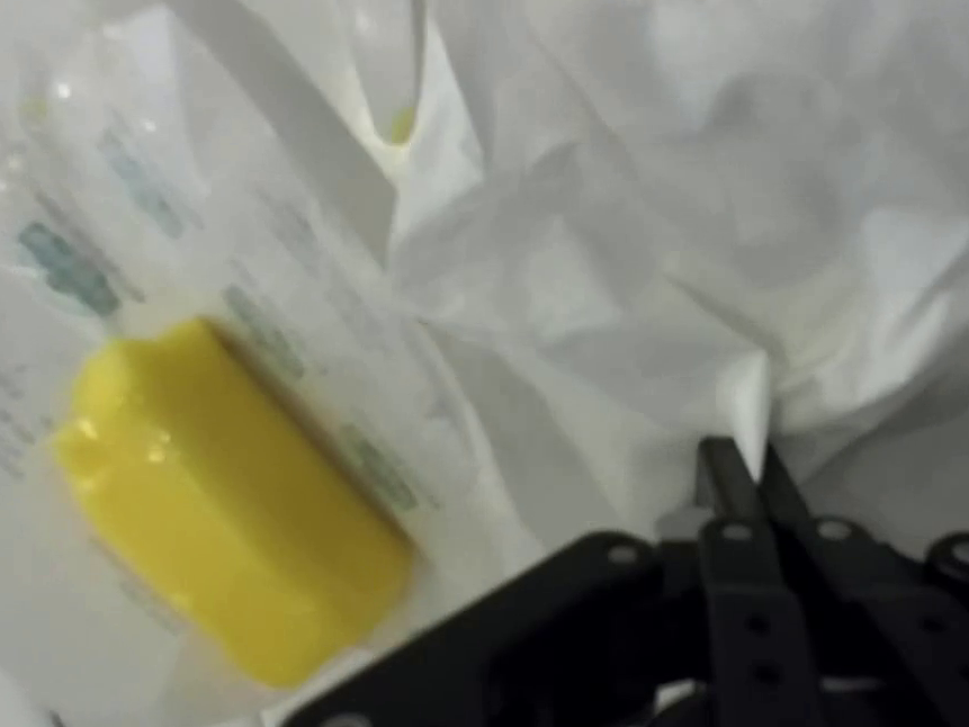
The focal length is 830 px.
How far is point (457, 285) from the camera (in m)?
0.158
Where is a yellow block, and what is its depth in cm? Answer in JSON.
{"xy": [222, 506], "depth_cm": 15.7}
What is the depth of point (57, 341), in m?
0.178
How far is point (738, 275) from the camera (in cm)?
15.6
